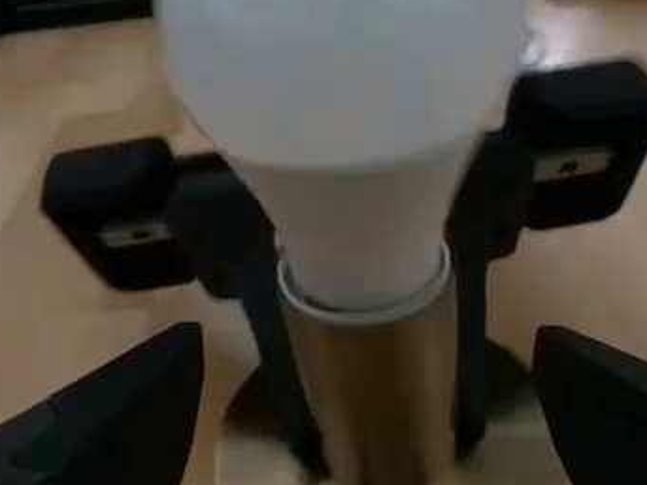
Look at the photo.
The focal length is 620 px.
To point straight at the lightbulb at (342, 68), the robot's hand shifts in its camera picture up.
